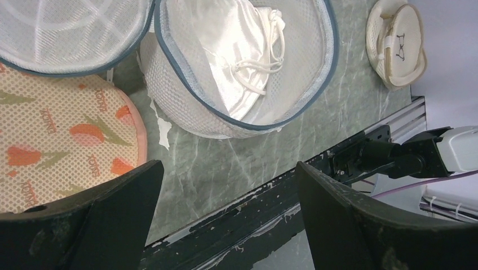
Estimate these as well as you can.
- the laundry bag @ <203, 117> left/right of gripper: left
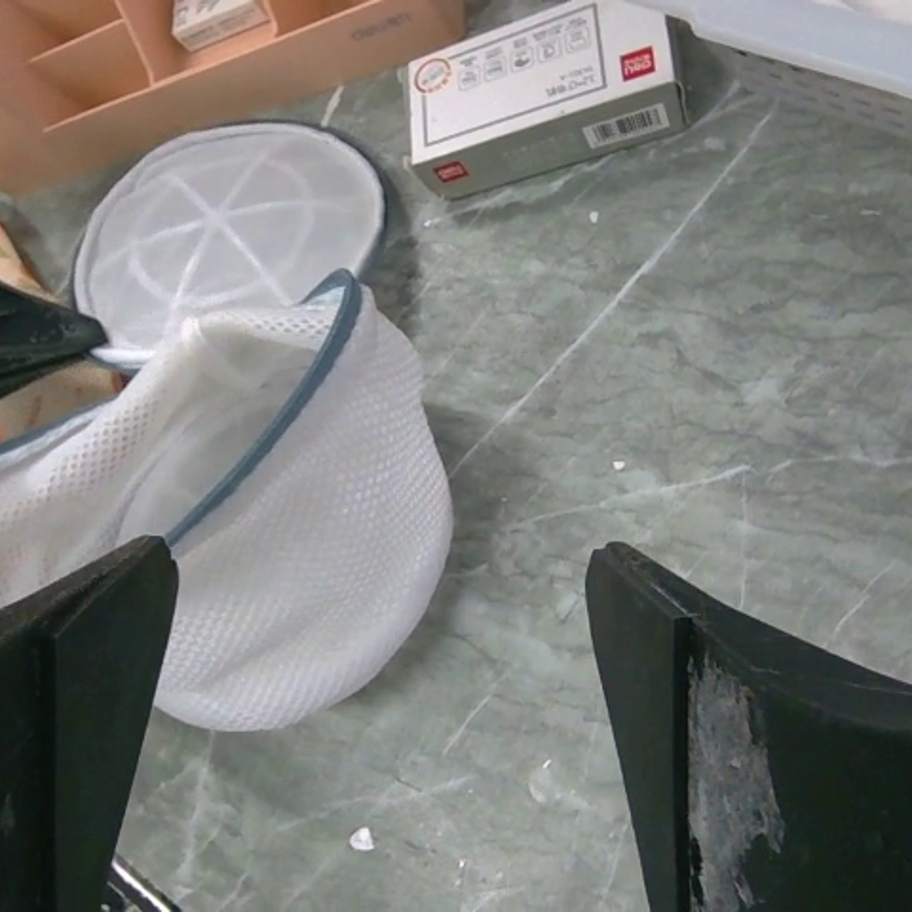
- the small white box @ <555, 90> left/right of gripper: right
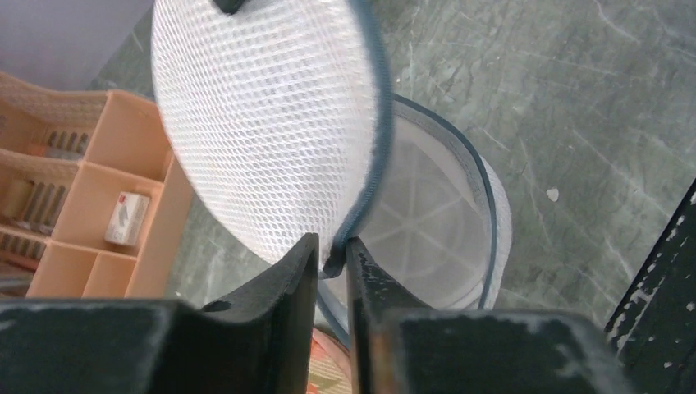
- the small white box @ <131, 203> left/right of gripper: left
